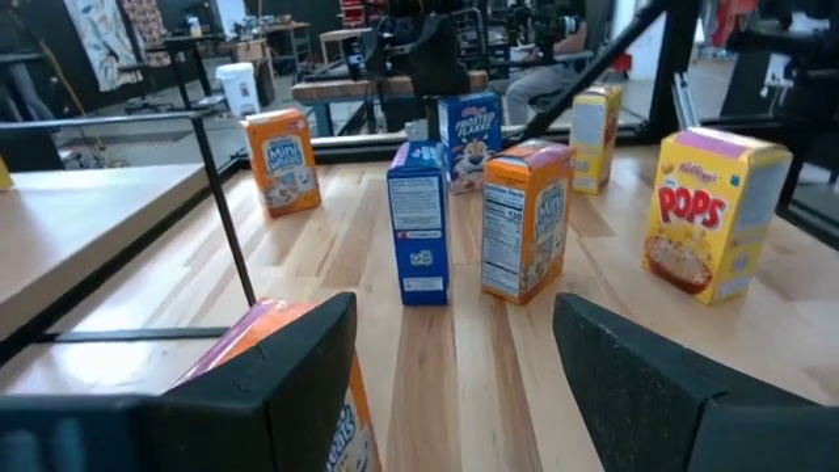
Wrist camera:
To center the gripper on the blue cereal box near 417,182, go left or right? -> Left
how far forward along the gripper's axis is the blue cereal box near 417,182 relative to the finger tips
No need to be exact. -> About 215 millimeters
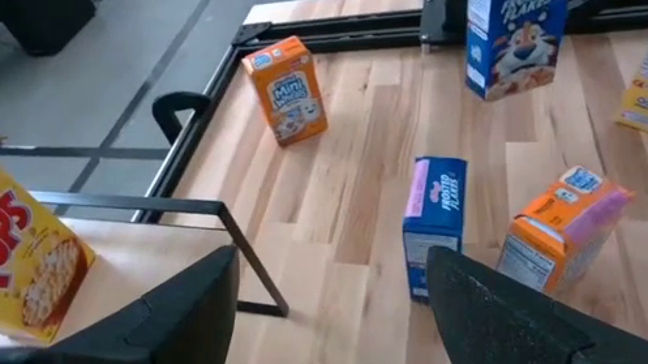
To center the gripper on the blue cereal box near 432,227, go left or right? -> Right
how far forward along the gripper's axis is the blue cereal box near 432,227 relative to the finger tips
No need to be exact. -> About 178 millimeters
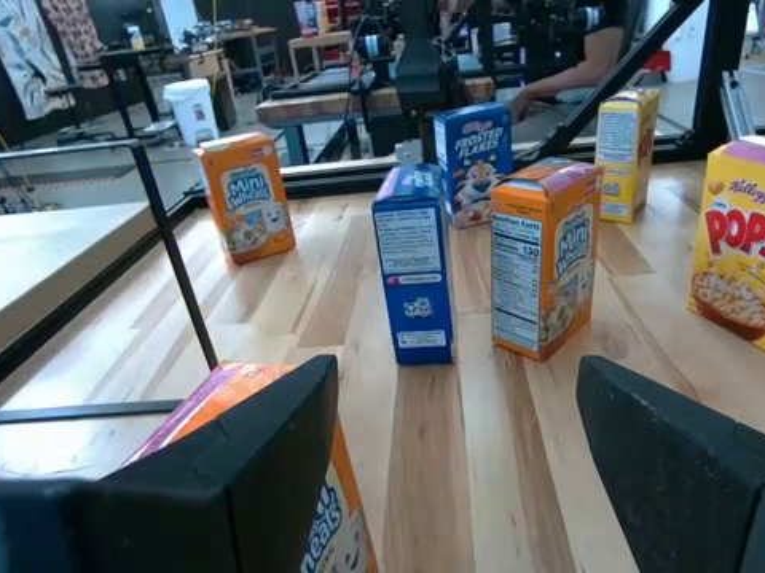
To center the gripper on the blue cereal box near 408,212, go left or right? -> Left
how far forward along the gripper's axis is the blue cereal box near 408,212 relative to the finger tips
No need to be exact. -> About 215 millimeters
